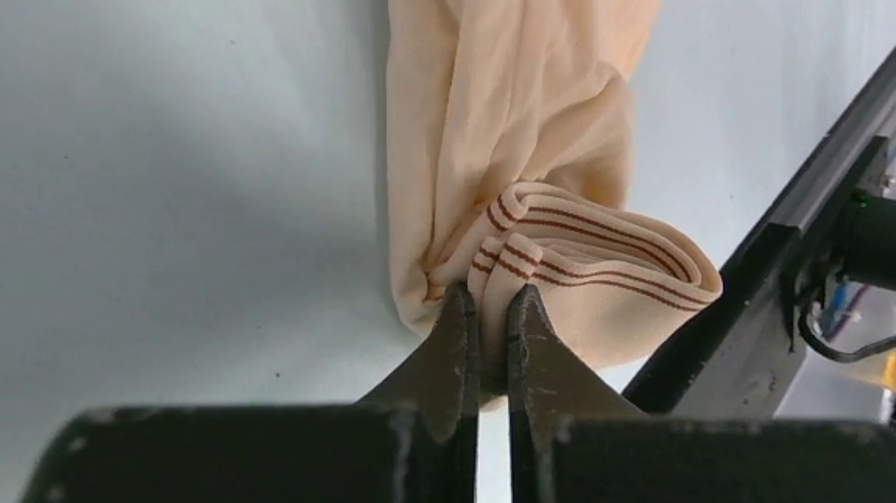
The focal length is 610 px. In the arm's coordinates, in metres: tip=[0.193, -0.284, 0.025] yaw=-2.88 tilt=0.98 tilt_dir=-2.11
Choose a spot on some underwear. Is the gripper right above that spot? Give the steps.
Underwear: at (515, 66)
Where the gripper would land: (436, 277)
Gap right in the image ≈ 0.001 m
Gap up in the image ≈ 0.056 m
Image right, in the arm's axes = (cos(yaw), sin(yaw)) = (cos(-2.88), sin(-2.88)) = (-0.966, -0.259)
Image up, in the arm's axes = (-sin(yaw), cos(yaw)) = (0.259, -0.966)
Move = gap right × image right + gap up × image up = 0.001 × (-0.966, -0.259) + 0.056 × (0.259, -0.966) = (0.014, -0.054) m
New position = tip + move = (0.193, -0.284) + (0.014, -0.054) = (0.207, -0.338) m
Length of the move = √(0.014² + (-0.054)²) = 0.056 m
Lined up (within 0.02 m)? 0.056 ≥ 0.02, so no
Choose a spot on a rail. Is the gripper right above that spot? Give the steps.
Rail: at (853, 139)
Where the gripper would land: (436, 277)
Gap right in the image ≈ 0.399 m
Gap up in the image ≈ 0.000 m
Image right, in the arm's axes = (cos(yaw), sin(yaw)) = (cos(-2.88), sin(-2.88)) = (-0.966, -0.259)
Image up, in the arm's axes = (-sin(yaw), cos(yaw)) = (0.259, -0.966)
Move = gap right × image right + gap up × image up = 0.399 × (-0.966, -0.259) + 0.000 × (0.259, -0.966) = (-0.385, -0.103) m
New position = tip + move = (0.193, -0.284) + (-0.385, -0.103) = (-0.192, -0.387) m
Length of the move = √((-0.385)² + (-0.103)²) = 0.399 m
Lined up (within 0.02 m)? 0.399 ≥ 0.02, so no
